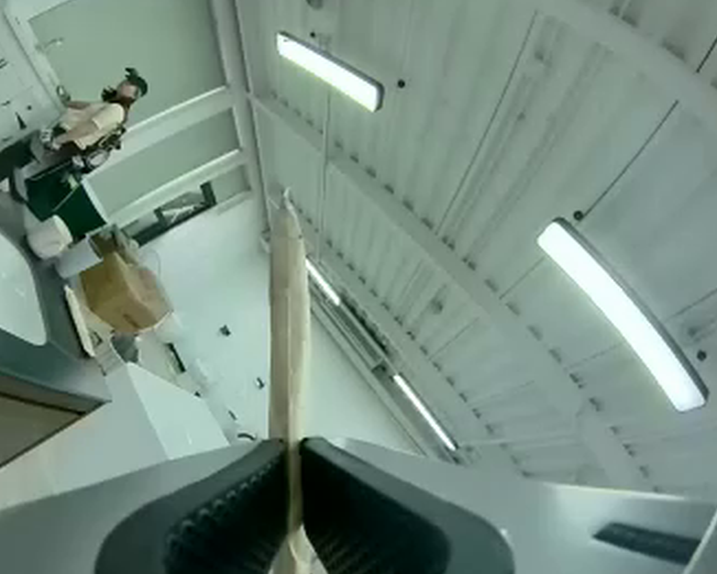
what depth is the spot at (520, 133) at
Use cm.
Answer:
181 centimetres.
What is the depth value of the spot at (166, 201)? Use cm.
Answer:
396 centimetres.
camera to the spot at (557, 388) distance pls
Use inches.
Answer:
95 inches.
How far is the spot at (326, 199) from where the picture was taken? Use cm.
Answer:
410 centimetres.
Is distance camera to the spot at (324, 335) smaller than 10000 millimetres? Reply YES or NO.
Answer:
YES.
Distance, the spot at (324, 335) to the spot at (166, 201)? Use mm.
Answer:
3294 millimetres.
